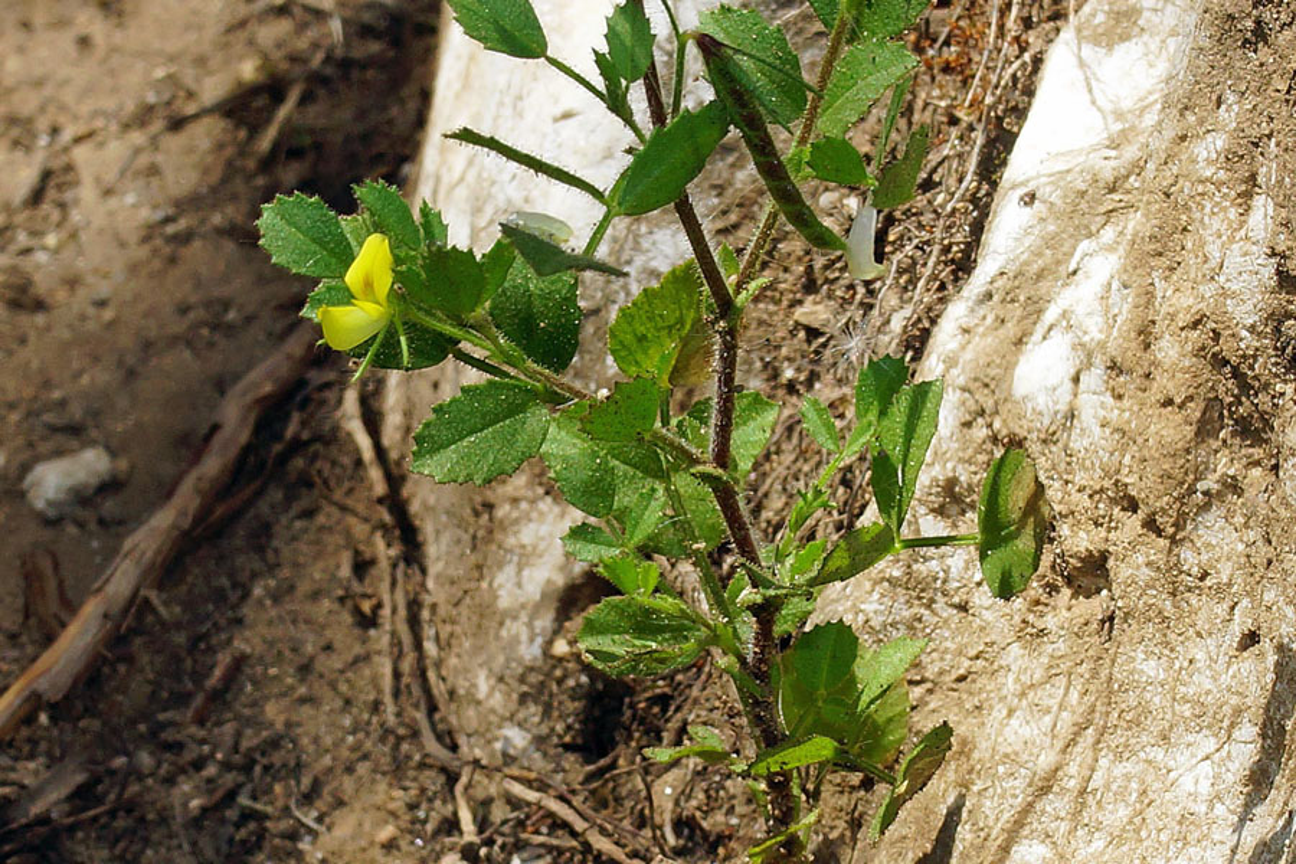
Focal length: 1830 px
1. What is the longest dimension of the green leaf at (527, 160) in inches?
0.6 inches
2. How long do you think the yellow flower is in inches?
0.5 inches
3. What distance is there between the trifoliate leaf at (481, 434) and the green leaf at (527, 160)?
(A) 1.3 inches
(B) 6.9 inches
(C) 2.2 inches
(D) 3.9 inches
A
4. Along whichever side is longest, how long is the trifoliate leaf at (481, 434)?
(A) 1.2 inches
(B) 4.7 inches
(C) 0.6 inches
(D) 2.4 inches
C
5. Can you estimate how wide the trifoliate leaf at (481, 434) actually is in inches?
0.4 inches
